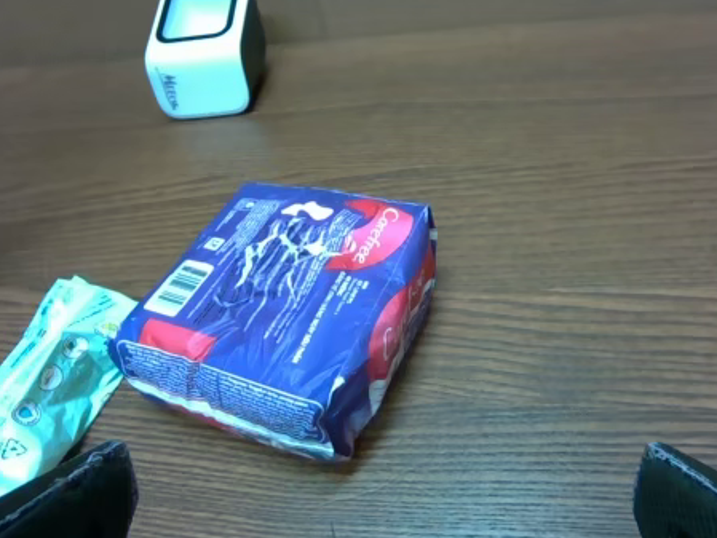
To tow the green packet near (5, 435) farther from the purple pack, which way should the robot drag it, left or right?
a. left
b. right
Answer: a.
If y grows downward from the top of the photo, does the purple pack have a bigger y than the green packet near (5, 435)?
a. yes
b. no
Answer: b.
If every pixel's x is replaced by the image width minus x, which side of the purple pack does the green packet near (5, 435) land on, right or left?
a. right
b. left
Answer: a.
